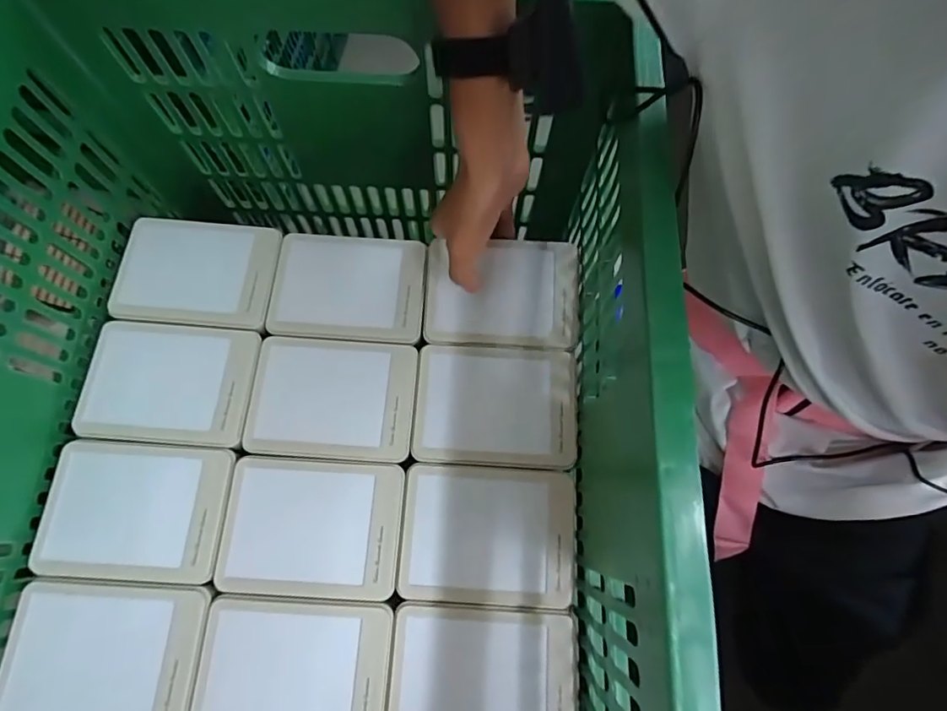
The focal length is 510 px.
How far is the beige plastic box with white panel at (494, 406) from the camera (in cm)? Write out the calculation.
Opposite edges: (416, 406), (576, 406)
Real size ≈ 13.8 cm
Apparent size = 576 - 416 = 160 px
Distance = focal length · real size / apparent size = 510 · 13.8 / 160 = 44.0 cm
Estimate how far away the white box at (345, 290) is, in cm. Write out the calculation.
Opposite edges: (273, 285), (423, 294)
Real size ≈ 13.7 cm
Apparent size = √((423 - 273)² + (294 - 285)²) = 150 px
Distance = focal length · real size / apparent size = 510 · 13.7 / 150 = 46.6 cm
